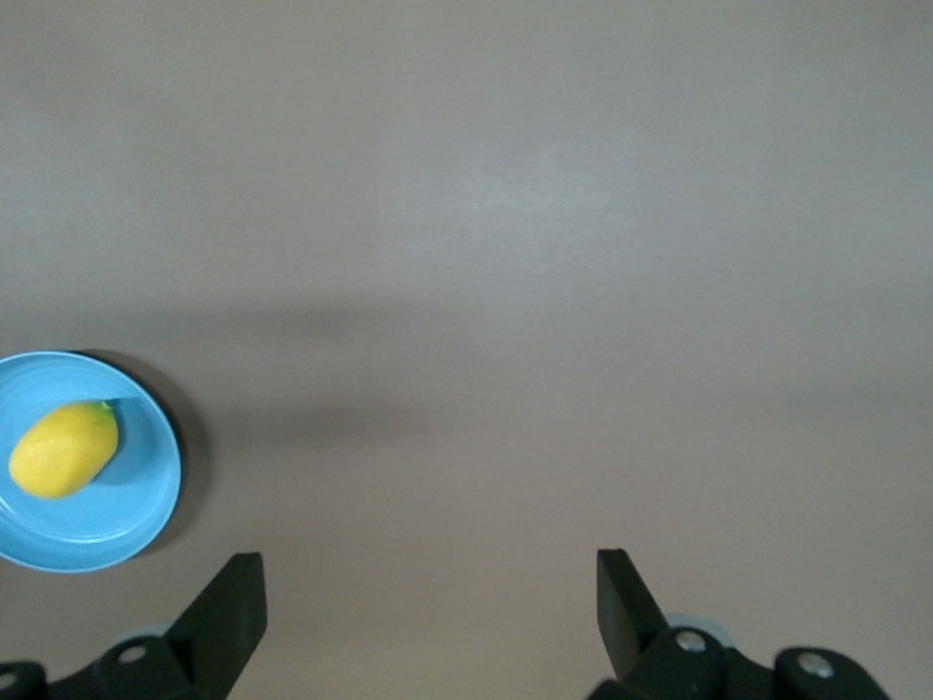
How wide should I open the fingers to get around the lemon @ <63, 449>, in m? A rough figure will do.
about 0.06 meters
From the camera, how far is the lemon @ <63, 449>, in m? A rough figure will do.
about 0.44 meters
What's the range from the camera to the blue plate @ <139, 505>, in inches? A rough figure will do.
about 20 inches
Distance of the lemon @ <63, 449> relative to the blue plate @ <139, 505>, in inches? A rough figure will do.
about 4 inches
